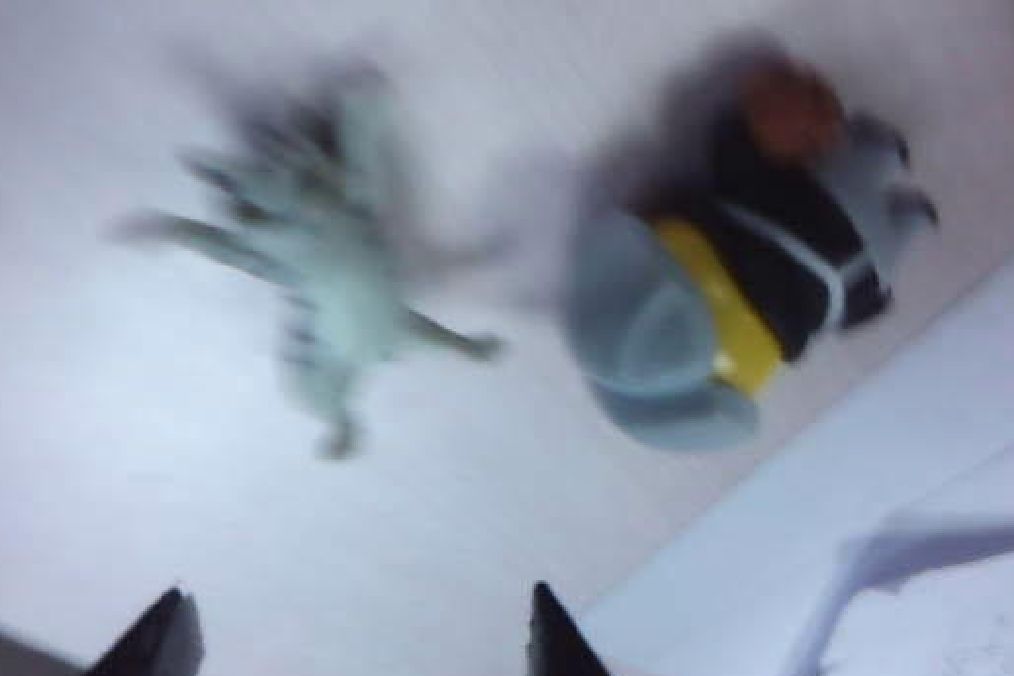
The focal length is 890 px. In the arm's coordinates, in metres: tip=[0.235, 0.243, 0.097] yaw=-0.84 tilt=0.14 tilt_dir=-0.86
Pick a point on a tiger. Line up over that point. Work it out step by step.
Tiger: at (314, 241)
Spot straight below the gripper: (356, 325)
Offset right in the picture ≈ -0.006 m
Offset up in the picture ≈ 0.015 m
Picture right, in the arm's axes = (cos(yaw), sin(yaw)) = (cos(-0.84), sin(-0.84)) = (0.667, -0.745)
Picture up, in the arm's axes = (-sin(yaw), cos(yaw)) = (0.745, 0.667)
Move = offset right * picture right + offset up * picture up = -0.006 * (0.667, -0.745) + 0.015 * (0.745, 0.667) = (0.007, 0.014) m
Target = tip + move = (0.235, 0.243) + (0.007, 0.014) = (0.242, 0.257) m
Length of the move = sqrt(0.007^2 + 0.014^2) = 0.016 m
Lined up before the move (within 0.02 m)? 0.016 < 0.02, so yes
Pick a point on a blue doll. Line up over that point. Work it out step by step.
Blue doll: at (735, 281)
Spot straight below the gripper: (356, 325)
Offset right in the picture ≈ 0.056 m
Offset up in the picture ≈ 0.009 m
Picture right, in the arm's axes = (cos(yaw), sin(yaw)) = (cos(-0.84), sin(-0.84)) = (0.667, -0.745)
Picture up, in the arm's axes = (-sin(yaw), cos(yaw)) = (0.745, 0.667)
Move = offset right * picture right + offset up * picture up = 0.056 * (0.667, -0.745) + 0.009 * (0.745, 0.667) = (0.044, -0.036) m
Target = tip + move = (0.235, 0.243) + (0.044, -0.036) = (0.279, 0.207) m
Length of the move = sqrt(0.044^2 + (-0.036)^2) = 0.057 m
Lined up before the move (within 0.02 m)? 0.057 >= 0.02, so no
